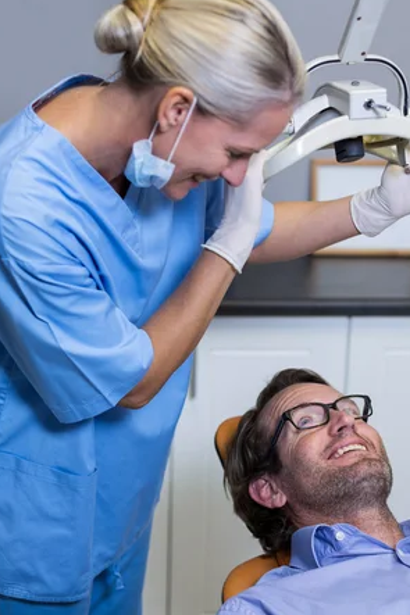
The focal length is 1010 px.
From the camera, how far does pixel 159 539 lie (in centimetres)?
236

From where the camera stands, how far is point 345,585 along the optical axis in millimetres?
1494

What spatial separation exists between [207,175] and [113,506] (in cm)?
57

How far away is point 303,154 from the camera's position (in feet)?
4.72

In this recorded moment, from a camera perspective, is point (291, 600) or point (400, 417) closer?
point (291, 600)

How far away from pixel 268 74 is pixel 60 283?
369 millimetres

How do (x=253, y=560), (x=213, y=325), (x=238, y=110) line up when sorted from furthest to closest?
1. (x=213, y=325)
2. (x=253, y=560)
3. (x=238, y=110)

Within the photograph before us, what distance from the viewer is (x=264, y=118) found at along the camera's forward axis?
126cm

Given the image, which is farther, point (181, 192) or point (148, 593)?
point (148, 593)

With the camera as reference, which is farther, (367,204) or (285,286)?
(285,286)

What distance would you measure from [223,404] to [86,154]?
103cm

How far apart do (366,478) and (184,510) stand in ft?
2.70

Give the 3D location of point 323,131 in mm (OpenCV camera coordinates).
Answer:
(168, -251, 1430)

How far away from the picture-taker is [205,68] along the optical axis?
1212 millimetres

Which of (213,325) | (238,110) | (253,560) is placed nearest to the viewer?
(238,110)

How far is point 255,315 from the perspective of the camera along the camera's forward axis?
2.20 meters

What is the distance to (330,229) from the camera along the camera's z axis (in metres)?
1.72

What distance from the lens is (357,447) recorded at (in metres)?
1.62

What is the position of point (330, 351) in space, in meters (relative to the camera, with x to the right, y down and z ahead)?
(0.28, 0.10, 2.26)

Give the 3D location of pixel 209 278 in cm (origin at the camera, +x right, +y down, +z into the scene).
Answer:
(1, -4, 144)

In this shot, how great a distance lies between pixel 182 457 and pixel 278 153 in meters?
1.02

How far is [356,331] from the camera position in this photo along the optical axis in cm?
226

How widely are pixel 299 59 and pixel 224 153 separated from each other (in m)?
0.15
